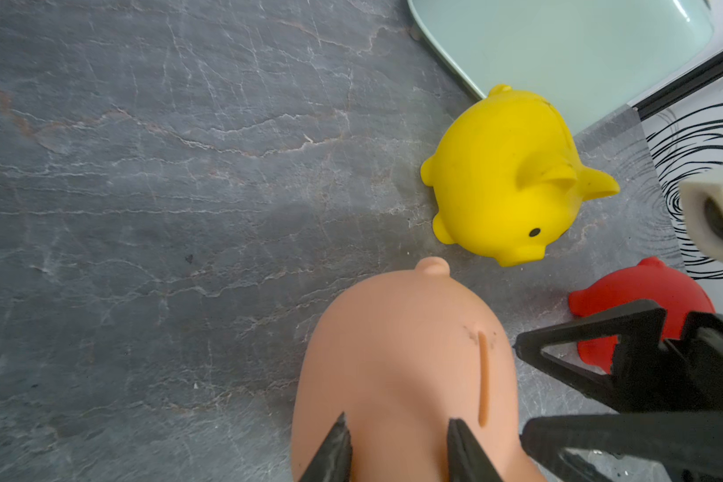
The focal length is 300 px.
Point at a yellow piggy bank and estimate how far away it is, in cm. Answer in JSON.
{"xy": [513, 184], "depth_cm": 18.4}
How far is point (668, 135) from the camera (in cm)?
62.8
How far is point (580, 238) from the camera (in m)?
0.378
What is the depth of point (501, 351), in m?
0.120
